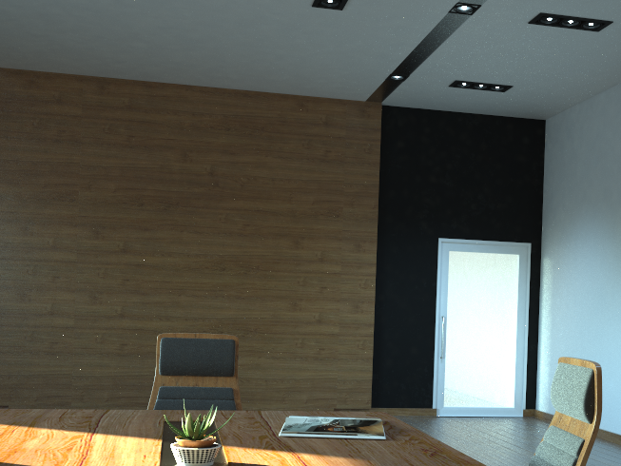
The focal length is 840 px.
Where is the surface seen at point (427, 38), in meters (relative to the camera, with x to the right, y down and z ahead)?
(1.05, -1.74, 7.67)

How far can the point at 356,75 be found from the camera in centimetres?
899

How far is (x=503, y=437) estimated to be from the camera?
8387 mm

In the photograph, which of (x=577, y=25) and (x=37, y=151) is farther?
(x=37, y=151)

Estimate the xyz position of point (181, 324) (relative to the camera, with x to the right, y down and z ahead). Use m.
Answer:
(-1.44, 1.03, 9.51)

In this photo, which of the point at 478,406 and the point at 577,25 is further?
the point at 478,406

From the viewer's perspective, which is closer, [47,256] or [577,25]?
[577,25]

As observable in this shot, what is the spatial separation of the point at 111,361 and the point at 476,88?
4987mm

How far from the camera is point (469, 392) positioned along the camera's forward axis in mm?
10094

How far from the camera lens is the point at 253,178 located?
977cm

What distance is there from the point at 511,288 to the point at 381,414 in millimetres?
6868

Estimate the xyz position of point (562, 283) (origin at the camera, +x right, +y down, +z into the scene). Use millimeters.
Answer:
(2956, 591, 9698)

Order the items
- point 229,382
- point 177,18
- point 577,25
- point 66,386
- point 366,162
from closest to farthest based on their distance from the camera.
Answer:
1. point 229,382
2. point 577,25
3. point 177,18
4. point 66,386
5. point 366,162

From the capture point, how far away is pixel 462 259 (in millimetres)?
10210

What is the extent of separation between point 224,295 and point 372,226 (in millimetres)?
1896

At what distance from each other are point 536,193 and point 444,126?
1.43 meters

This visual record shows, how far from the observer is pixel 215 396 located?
4.10 meters

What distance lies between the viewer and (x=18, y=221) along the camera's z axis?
9.34m

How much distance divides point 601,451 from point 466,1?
428 cm

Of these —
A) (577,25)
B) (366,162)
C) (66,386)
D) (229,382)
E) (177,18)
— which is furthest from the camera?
(366,162)

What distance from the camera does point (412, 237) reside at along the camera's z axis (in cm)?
1011

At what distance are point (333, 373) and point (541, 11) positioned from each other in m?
4.75

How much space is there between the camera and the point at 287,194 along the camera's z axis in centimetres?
981
